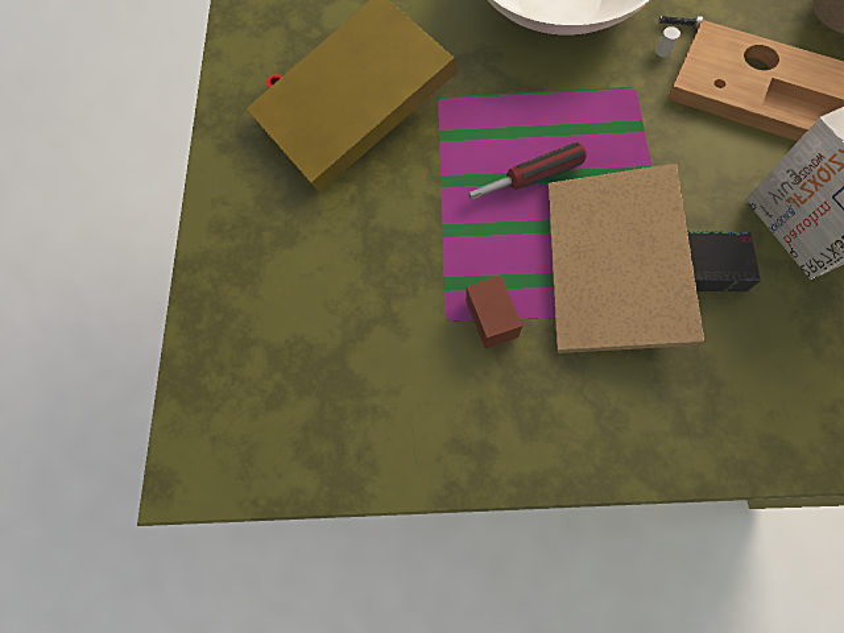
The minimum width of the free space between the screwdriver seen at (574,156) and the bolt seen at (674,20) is 200mm.
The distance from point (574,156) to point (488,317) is 192mm.
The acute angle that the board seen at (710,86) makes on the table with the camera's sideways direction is 27°.
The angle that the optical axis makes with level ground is 69°.
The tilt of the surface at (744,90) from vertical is 90°.
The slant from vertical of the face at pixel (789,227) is 0°.
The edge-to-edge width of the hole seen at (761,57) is 35mm.
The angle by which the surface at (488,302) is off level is 0°.
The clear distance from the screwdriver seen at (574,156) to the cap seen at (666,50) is 162mm.
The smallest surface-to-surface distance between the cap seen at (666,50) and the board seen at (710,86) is 15mm.
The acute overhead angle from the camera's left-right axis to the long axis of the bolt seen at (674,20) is 11°.
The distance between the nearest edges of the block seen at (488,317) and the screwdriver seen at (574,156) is 93mm.
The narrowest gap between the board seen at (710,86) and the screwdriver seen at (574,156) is 121mm.
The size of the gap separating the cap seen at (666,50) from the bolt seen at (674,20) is 27mm.
